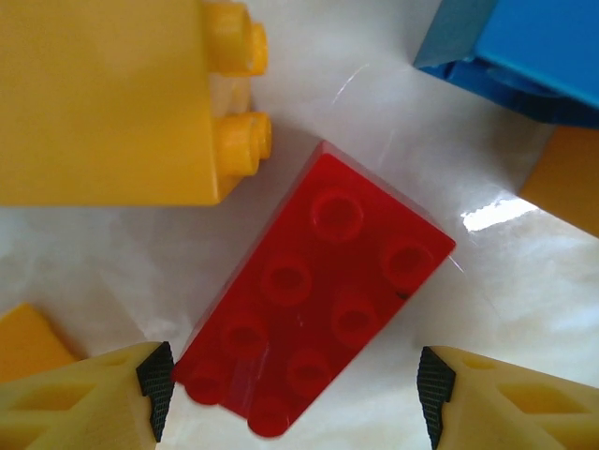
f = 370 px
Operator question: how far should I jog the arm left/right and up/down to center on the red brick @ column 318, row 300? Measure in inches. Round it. right: 0 in, up: 1 in
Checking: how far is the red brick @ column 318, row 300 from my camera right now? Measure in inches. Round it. 3 in
